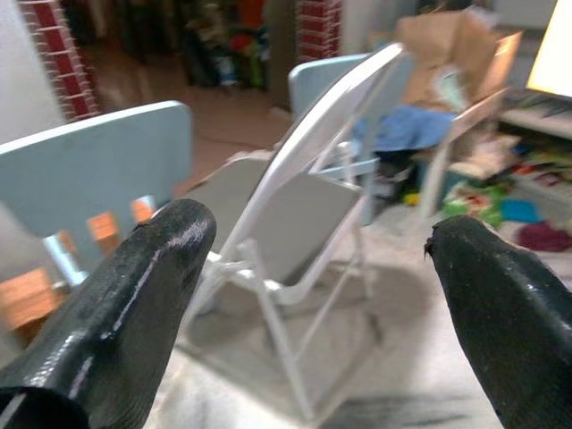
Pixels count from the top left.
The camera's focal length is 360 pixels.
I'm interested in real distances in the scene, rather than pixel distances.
The straight-line distance between the spot at (x=18, y=65) and the spot at (x=397, y=357) is 113.0 centimetres.
Between the spot at (x=239, y=389) and the spot at (x=317, y=245), the more distant from the lens is the spot at (x=239, y=389).
The distance from the camera to the spot at (x=459, y=46) is 114.3 centimetres.
Measured from the camera, the spot at (x=18, y=65) is 80.8 centimetres away.
